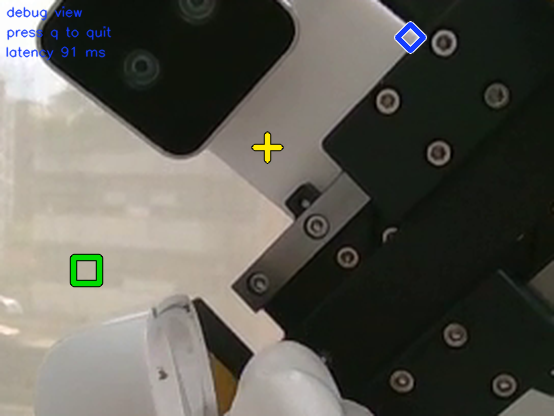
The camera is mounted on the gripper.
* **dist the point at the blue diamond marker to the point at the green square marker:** 0.742 m
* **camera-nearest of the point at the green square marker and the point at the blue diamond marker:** the point at the blue diamond marker
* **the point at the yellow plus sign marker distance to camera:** 0.185 m
